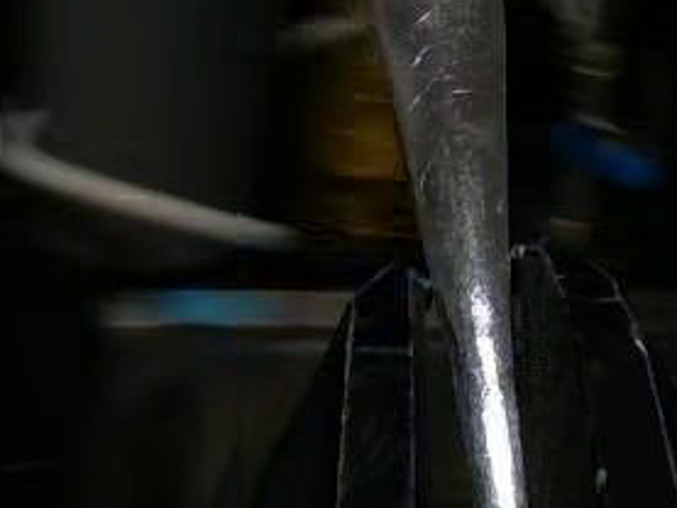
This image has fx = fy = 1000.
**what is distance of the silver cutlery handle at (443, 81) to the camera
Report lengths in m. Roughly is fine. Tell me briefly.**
The silver cutlery handle at (443, 81) is at a depth of 0.12m.

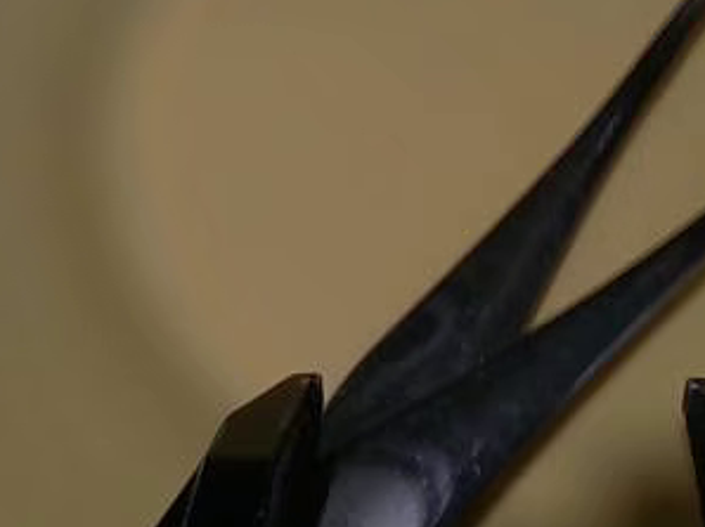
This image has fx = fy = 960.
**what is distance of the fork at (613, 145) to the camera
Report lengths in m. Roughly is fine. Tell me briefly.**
The fork at (613, 145) is at a depth of 0.14m.

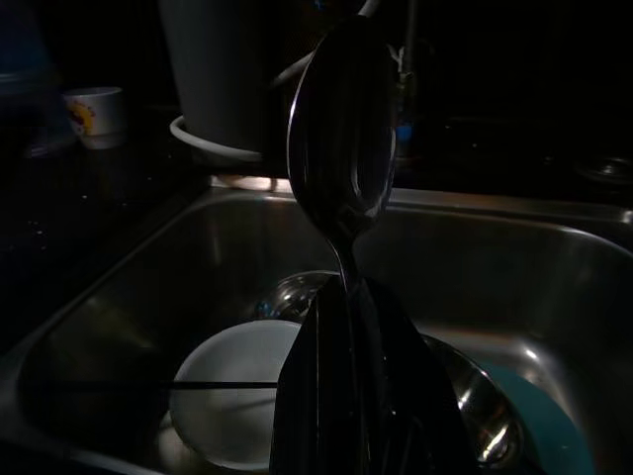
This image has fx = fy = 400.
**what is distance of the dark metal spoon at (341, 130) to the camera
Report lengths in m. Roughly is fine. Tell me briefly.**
The dark metal spoon at (341, 130) is at a depth of 0.12m.

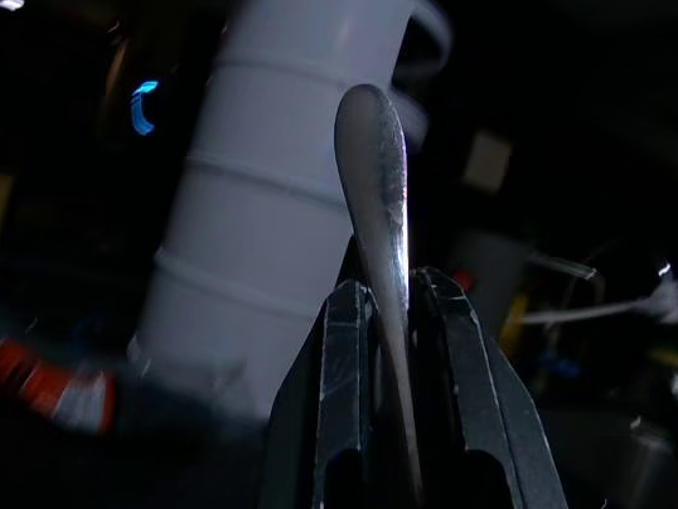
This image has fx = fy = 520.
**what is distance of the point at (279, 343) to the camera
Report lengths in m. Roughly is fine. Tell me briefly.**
The point at (279, 343) is at a depth of 0.44m.

